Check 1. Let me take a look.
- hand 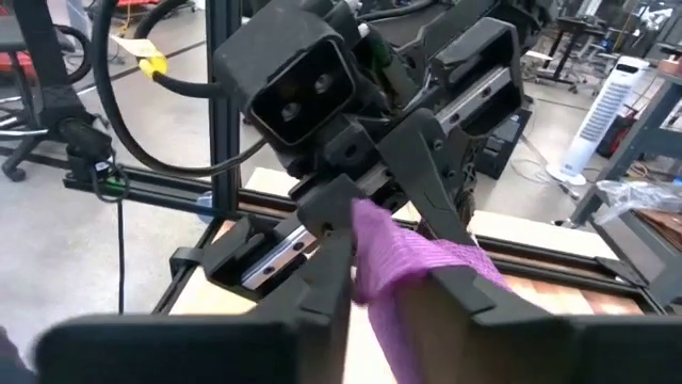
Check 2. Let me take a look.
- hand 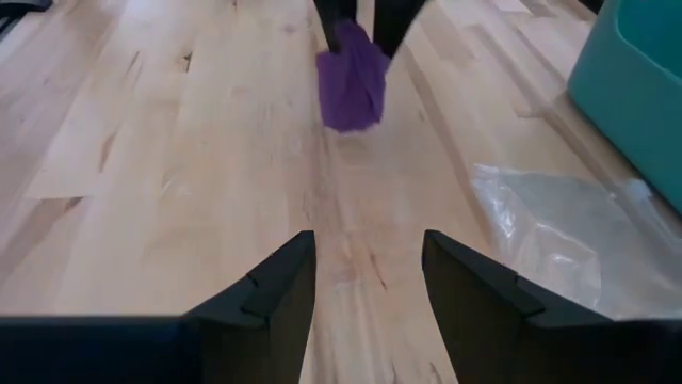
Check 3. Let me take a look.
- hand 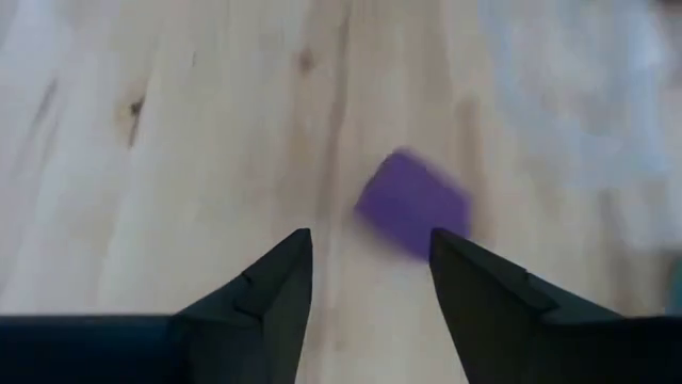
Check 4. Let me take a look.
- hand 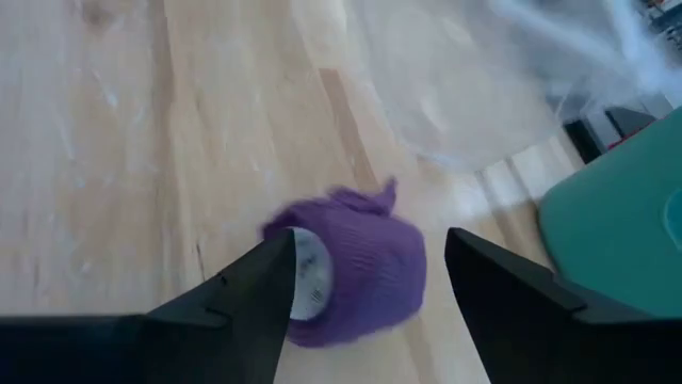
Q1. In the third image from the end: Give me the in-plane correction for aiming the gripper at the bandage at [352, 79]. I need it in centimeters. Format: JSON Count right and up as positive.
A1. {"right_cm": -0.3, "up_cm": 4.3}

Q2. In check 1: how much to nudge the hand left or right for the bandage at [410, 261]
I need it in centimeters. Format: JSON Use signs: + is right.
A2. {"right_cm": 0.7}

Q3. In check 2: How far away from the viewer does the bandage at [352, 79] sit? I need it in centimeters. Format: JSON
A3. {"value_cm": 23.9}

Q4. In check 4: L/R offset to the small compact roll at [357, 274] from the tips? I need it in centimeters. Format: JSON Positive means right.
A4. {"right_cm": -0.5}

